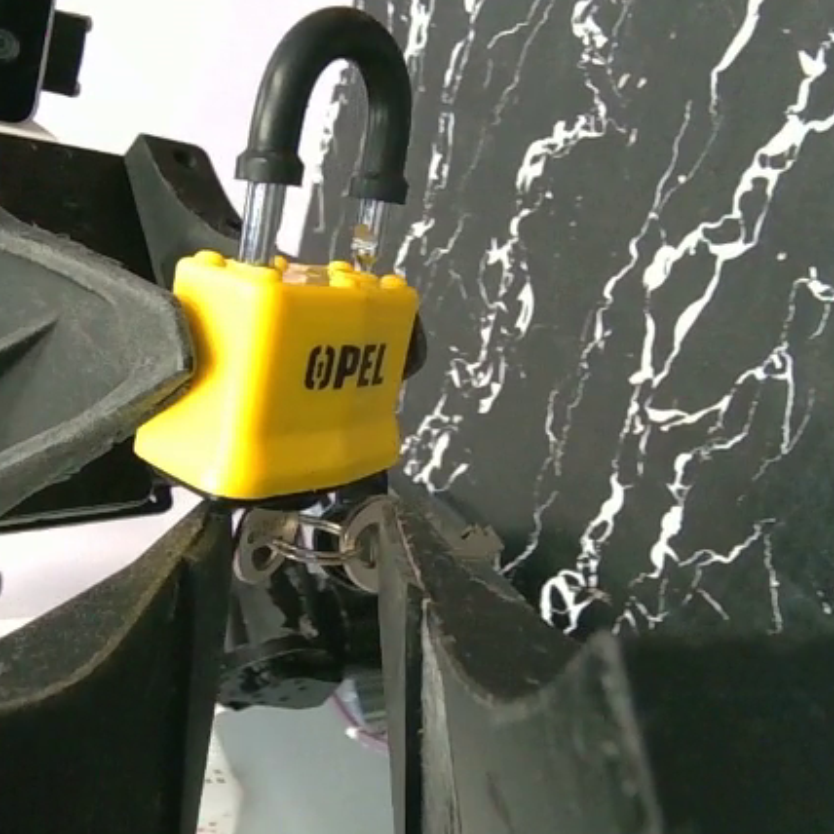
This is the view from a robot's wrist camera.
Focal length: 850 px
Check whether the end effector's approach axis comes within 5 cm of the padlock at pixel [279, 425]. True or false?

true

how much distance between gripper fingers and the shackle

approx. 8.0 cm

From the camera, how far is the padlock?

approx. 13.1 cm

